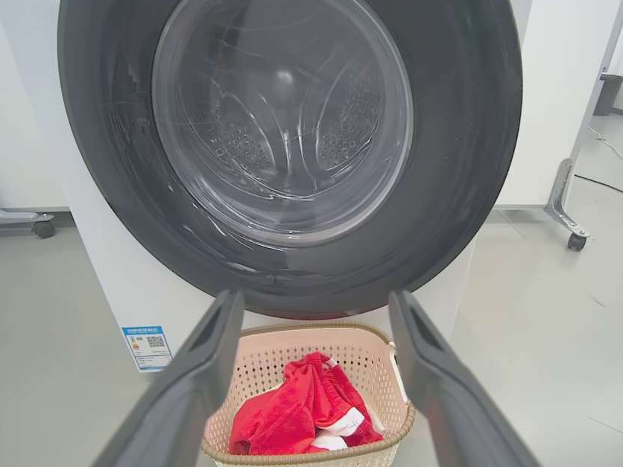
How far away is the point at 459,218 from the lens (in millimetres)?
366

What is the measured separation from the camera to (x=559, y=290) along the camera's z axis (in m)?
0.875

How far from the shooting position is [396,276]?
1.373ft

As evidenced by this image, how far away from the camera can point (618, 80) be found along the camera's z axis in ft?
8.789

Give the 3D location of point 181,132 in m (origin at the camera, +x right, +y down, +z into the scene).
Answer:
(-0.163, -0.126, 0.473)

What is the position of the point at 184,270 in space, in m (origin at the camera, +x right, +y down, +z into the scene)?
(-0.170, 0.052, 0.502)

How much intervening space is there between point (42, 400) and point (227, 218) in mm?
482

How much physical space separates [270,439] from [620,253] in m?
1.120

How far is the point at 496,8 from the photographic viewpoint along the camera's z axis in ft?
0.910

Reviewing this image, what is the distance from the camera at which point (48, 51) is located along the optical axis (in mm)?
408

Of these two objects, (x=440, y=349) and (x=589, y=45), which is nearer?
(x=440, y=349)

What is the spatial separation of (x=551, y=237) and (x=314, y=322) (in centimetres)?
91.4

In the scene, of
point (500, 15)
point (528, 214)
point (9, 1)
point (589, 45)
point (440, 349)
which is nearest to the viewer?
point (440, 349)

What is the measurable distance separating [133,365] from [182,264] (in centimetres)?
32.5

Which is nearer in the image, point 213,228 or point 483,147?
point 483,147

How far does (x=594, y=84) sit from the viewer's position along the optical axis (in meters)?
0.947

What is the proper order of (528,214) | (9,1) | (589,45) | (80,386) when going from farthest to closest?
1. (528,214)
2. (589,45)
3. (80,386)
4. (9,1)

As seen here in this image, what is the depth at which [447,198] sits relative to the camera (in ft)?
1.200

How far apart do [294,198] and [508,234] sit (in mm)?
880

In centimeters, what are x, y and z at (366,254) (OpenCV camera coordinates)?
(6.5, 2.7, 43.6)

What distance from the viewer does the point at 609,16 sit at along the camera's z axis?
85.7cm

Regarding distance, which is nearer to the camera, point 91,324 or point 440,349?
point 440,349

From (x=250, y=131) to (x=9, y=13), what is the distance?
0.282 meters
